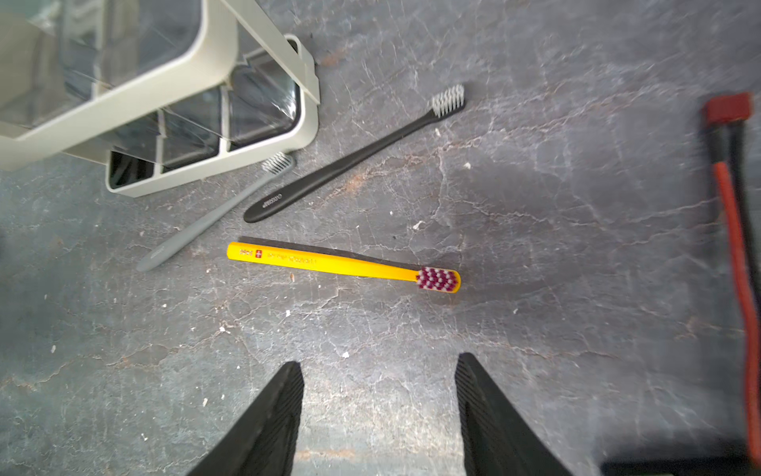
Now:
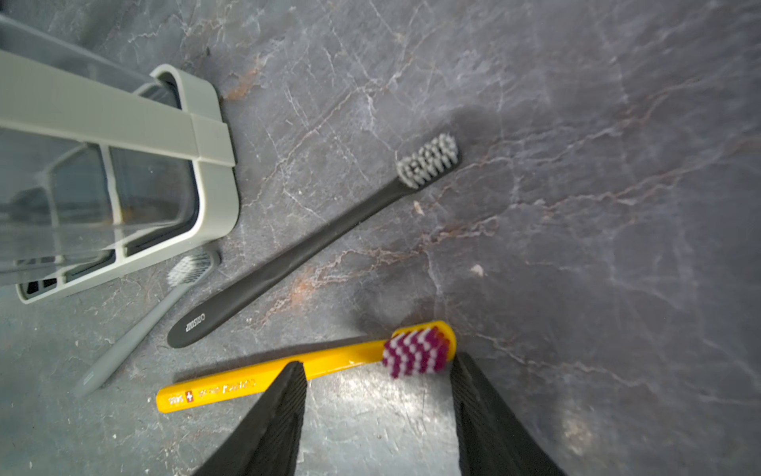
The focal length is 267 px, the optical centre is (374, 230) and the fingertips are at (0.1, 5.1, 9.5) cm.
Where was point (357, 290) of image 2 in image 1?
[393, 180]
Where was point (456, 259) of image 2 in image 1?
[456, 160]
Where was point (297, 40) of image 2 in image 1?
[375, 37]
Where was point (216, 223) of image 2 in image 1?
[303, 135]
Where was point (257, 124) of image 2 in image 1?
[339, 81]
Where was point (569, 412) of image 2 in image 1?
[509, 238]
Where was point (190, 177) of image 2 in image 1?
[297, 97]
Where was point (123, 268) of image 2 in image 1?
[220, 162]
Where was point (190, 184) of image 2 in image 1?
[296, 102]
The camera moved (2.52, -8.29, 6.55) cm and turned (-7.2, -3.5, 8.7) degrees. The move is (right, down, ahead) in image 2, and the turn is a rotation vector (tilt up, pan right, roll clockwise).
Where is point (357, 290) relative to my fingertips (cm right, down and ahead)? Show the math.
Match in image 1: (393, 180)
Lens distortion: small
Without the rotation = (393, 180) rotated by (7.2, 3.5, -8.7) degrees = (400, 140)
Disparity in y = 140 − 290 = -150 px
Pixels from centre = 140 − 230 = -90 px
Depth = (focal length × move down − pixels from centre × move ahead) ÷ disparity = (267 × (-8.29) − (-90) × 6.55) ÷ (-150) = (-2213.43 − (-589.5)) ÷ (-150) = -1623.93 ÷ (-150) = 10.8 cm
Right of the camera = (x − centre x) × depth ÷ focal length = (357 − 374) × 10.8 ÷ 267 = -0.7 cm
Down from the camera = (y − centre y) × depth ÷ focal length = (290 − 230) × 10.8 ÷ 267 = 2.4 cm
From the fingertips = (right, down, depth) − fingertips = (-0.7, 2.4, 10.8) − (0.1, 5.1, 9.5) = (-0.8, -2.7, 1.3) cm
Between the fingers? no
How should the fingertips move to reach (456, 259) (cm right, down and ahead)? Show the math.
Match in image 1: (456, 160)
Lens distortion: small
Without the rotation = (456, 160) rotated by (7.2, 3.5, -8.7) degrees = (463, 107)
Disparity in y = 107 − 259 = -152 px
Pixels from centre = 107 − 230 = -123 px
Depth = (focal length × move down − pixels from centre × move ahead) ÷ disparity = (267 × (-8.29) − (-123) × 6.55) ÷ (-152) = (-2213.43 − (-805.65)) ÷ (-152) = -1407.78 ÷ (-152) = 9.3 cm
Right of the camera = (x − centre x) × depth ÷ focal length = (456 − 374) × 9.3 ÷ 267 = 2.9 cm
Down from the camera = (y − centre y) × depth ÷ focal length = (259 − 230) × 9.3 ÷ 267 = 1.0 cm
From the fingertips = (right, down, depth) − fingertips = (2.9, 1.0, 9.3) − (0.1, 5.1, 9.5) = (2.8, -4.1, -0.2) cm
Between the fingers? no
